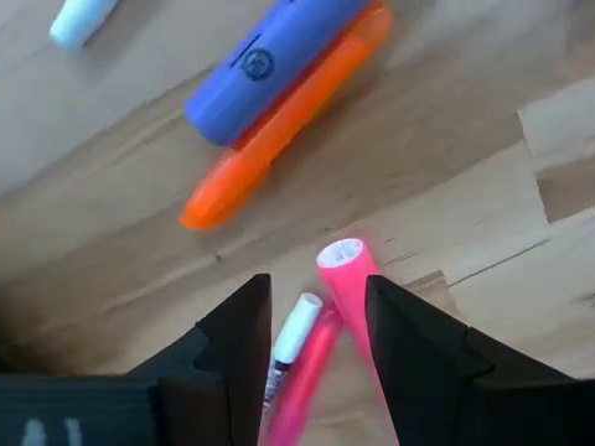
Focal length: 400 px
I want to know how far the surface at (405, 338) is from the camera. Use inches.

The surface at (405, 338) sits about 3.1 inches away.

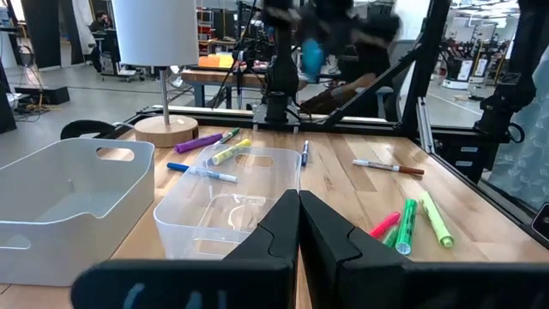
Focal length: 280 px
I want to know how far the surface at (305, 39) is from the camera. Use inches.

The surface at (305, 39) sits about 14.5 inches away.

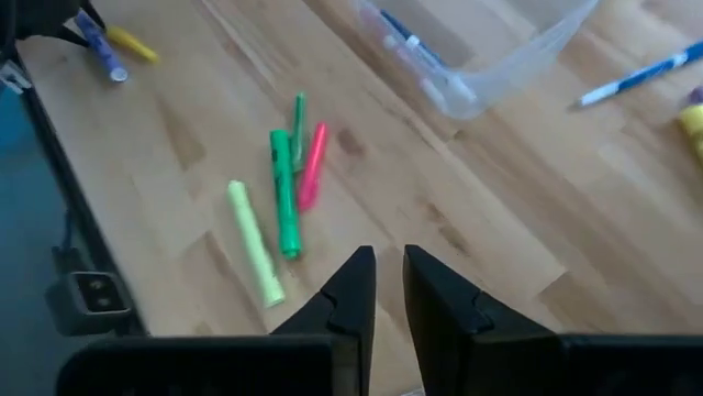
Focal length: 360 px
I want to know how far the surface at (588, 229) is from the camera. Use inches.

The surface at (588, 229) sits about 11.0 inches away.

